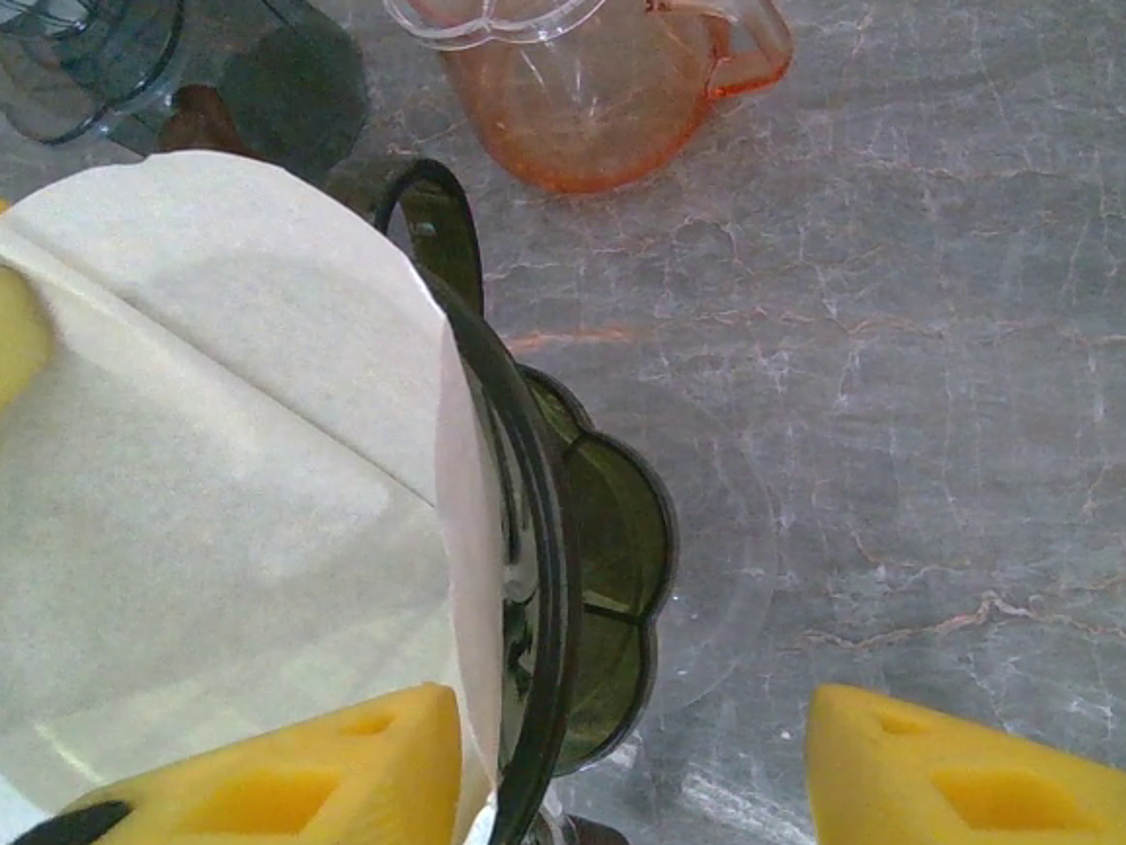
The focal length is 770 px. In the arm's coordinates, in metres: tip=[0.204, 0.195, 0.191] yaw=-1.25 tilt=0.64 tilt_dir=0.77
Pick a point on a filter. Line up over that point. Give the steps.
Filter: at (213, 500)
Where the gripper would land: (790, 594)
Offset right in the image ≈ -0.070 m
Offset up in the image ≈ 0.027 m
Image right, in the arm's axes = (cos(yaw), sin(yaw)) = (cos(-1.25), sin(-1.25)) = (0.315, -0.949)
Image up, in the arm's axes = (-sin(yaw), cos(yaw)) = (0.949, 0.315)
Move = offset right × image right + offset up × image up = -0.070 × (0.315, -0.949) + 0.027 × (0.949, 0.315) = (0.004, 0.075) m
Goal = tip + move = (0.204, 0.195) + (0.004, 0.075) = (0.208, 0.270) m
Length of the move = √(0.004² + 0.075²) = 0.075 m
Lined up before the move (within 0.02 m)? 0.075 ≥ 0.02, so no
